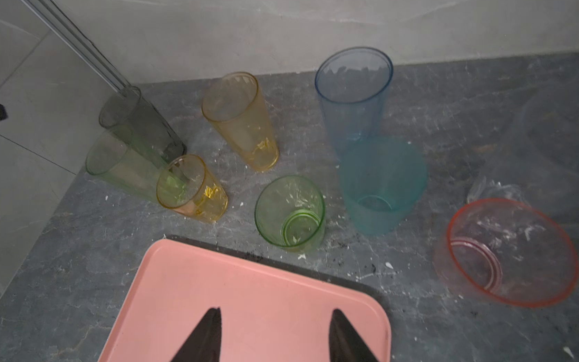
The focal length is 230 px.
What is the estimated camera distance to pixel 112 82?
0.672 m

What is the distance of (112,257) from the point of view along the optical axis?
408mm

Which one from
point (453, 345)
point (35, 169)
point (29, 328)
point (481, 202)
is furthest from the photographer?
point (35, 169)

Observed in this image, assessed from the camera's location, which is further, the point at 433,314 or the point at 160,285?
the point at 160,285

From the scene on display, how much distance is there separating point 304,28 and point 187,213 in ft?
1.248

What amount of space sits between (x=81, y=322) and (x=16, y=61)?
0.561m

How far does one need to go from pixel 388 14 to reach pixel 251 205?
14.71 inches

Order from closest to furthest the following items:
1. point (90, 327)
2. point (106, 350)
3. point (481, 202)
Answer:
point (481, 202), point (106, 350), point (90, 327)

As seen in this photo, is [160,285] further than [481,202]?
Yes

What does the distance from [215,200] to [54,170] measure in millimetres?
548

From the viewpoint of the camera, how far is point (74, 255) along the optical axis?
434mm

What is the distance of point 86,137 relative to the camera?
0.632 m

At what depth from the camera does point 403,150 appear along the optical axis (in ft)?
0.813

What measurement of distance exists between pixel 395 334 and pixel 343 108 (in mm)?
245

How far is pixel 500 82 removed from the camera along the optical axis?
0.377m

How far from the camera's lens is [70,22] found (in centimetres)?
55.2

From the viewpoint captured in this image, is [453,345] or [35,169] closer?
[453,345]

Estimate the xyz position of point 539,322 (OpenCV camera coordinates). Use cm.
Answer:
(25.0, 13.3, 24.9)

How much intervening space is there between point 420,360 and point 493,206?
16.7cm

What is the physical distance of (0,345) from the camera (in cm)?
38.3

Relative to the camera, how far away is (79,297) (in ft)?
1.273

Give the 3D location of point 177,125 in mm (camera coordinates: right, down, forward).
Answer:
(-265, -122, 528)

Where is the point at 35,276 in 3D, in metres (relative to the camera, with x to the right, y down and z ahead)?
(-0.523, 0.184, 0.435)
